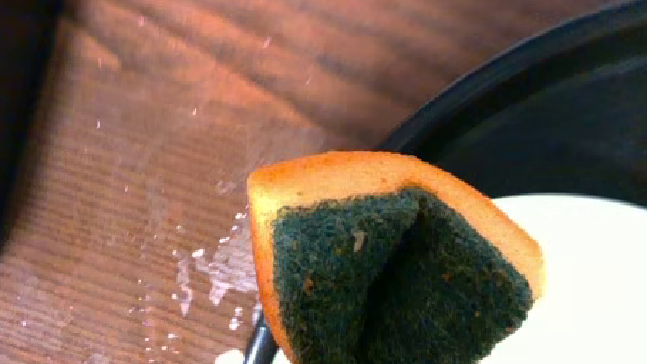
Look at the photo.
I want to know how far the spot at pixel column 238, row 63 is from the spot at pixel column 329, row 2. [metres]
0.040m

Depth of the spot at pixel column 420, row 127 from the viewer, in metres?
0.144m

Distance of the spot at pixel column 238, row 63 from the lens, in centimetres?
17.1cm

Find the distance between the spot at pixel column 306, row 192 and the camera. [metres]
0.073m

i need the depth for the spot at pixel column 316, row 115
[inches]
6.6in

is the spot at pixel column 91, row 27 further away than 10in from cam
no

